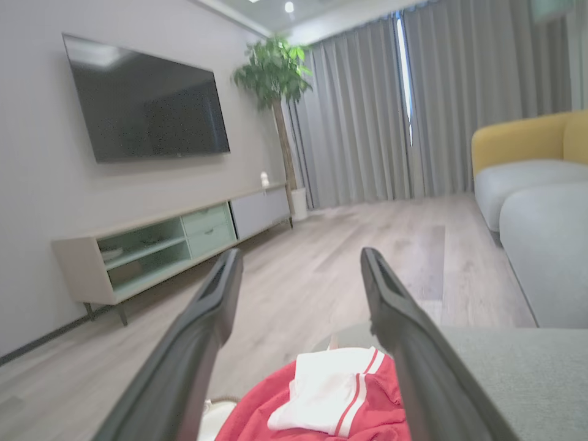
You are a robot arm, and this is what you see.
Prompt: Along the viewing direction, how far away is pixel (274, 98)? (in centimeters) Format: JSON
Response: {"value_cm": 332.4}

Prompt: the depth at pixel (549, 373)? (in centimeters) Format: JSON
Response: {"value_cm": 30.4}

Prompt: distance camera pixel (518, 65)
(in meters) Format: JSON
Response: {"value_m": 2.899}

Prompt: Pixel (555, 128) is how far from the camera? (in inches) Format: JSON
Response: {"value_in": 85.4}

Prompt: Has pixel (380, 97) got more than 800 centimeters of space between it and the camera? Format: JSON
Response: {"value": false}

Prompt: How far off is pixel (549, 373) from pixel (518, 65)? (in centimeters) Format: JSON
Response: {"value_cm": 366.4}

